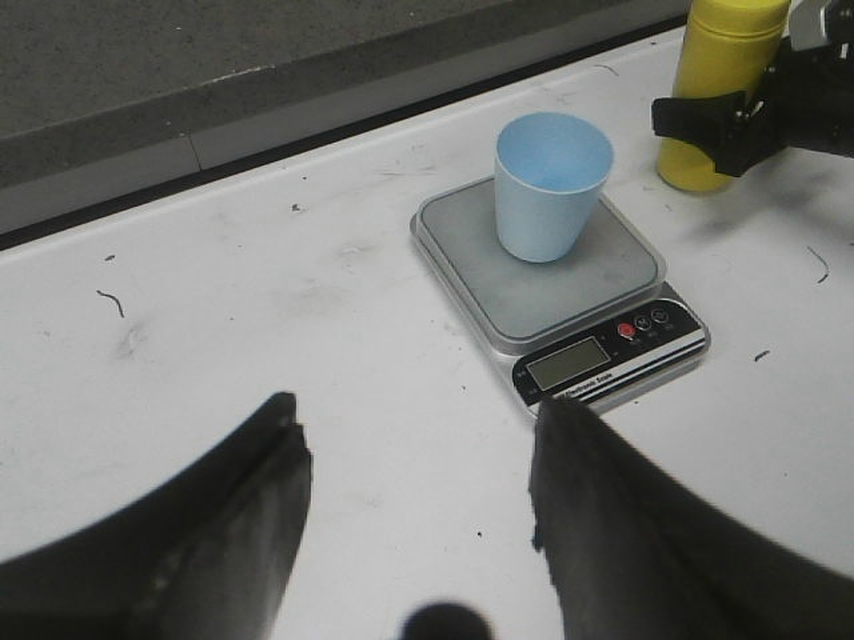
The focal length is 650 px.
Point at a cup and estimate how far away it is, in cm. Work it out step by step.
Location: (553, 156)
Edge pixels: (549, 260), (556, 113)
Size in the image = √((556 - 549)² + (260 - 113)²) = 147 px
True size ≈ 9.8 cm
Depth = focal length · true size / size in the image = 650 · 9.8 / 147 = 43.3 cm
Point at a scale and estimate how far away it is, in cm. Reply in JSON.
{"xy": [589, 326], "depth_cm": 44.9}
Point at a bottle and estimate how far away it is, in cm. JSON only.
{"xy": [730, 43], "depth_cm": 43.9}
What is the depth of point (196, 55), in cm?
50.9
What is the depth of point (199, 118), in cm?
50.6
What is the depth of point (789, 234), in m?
0.534
